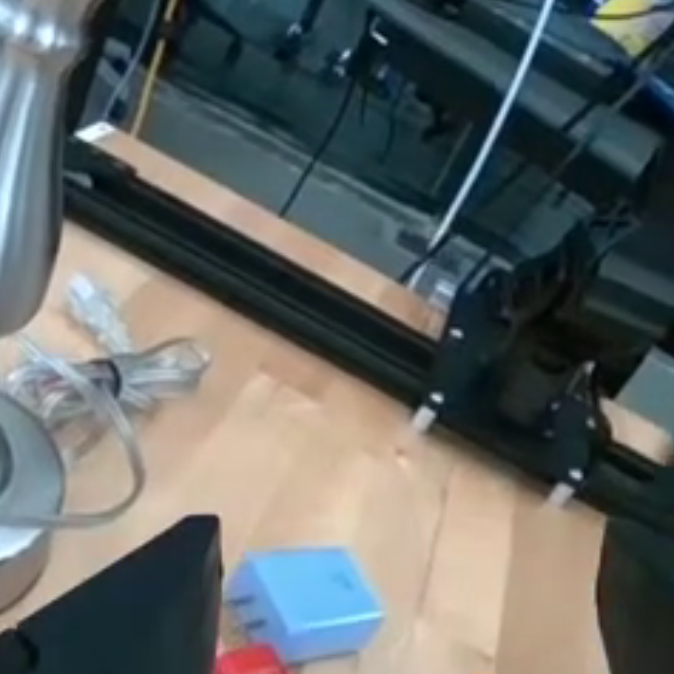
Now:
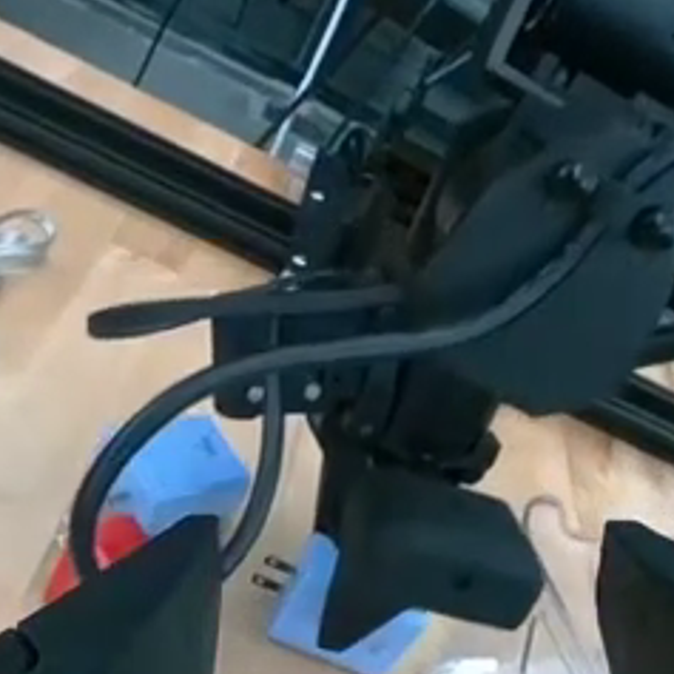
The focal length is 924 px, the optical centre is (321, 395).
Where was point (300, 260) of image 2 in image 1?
[438, 397]
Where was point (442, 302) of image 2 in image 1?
moved
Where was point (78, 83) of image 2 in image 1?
[236, 218]
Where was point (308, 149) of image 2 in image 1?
[448, 286]
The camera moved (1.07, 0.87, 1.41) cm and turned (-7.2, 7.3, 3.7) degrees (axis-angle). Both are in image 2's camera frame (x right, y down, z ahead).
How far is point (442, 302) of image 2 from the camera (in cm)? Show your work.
Match in image 1: it moved, so can't triangulate
Depth ≈ 24.8 cm
